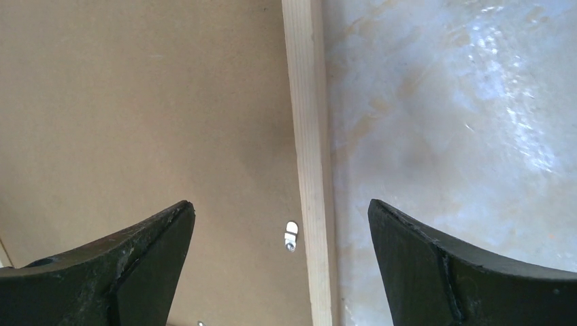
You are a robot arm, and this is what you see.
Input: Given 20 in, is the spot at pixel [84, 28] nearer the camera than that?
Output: yep
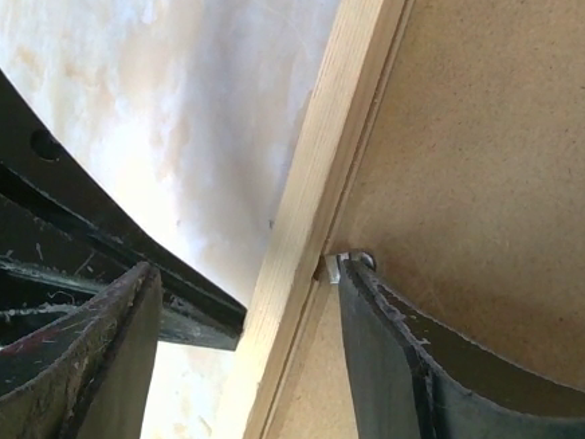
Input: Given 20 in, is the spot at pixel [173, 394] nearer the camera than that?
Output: yep
